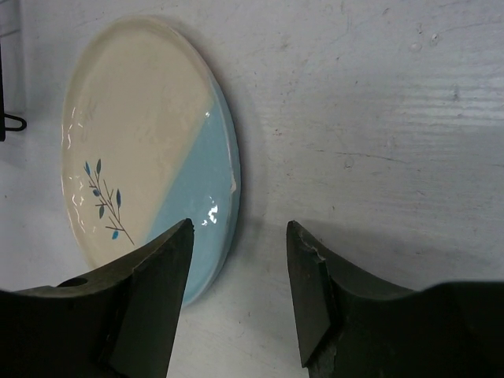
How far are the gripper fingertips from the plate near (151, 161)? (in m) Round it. 0.11
